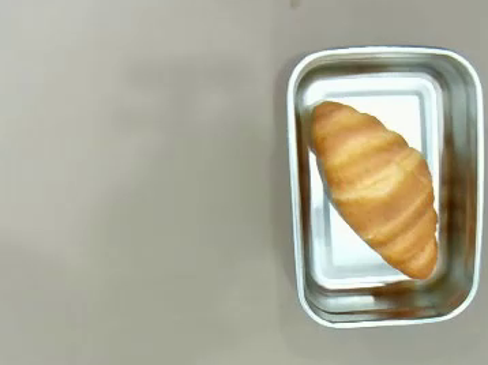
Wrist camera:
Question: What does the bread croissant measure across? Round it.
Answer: 7 centimetres

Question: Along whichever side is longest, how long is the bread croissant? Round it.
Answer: 12 centimetres

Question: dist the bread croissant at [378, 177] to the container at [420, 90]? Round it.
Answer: 9 centimetres

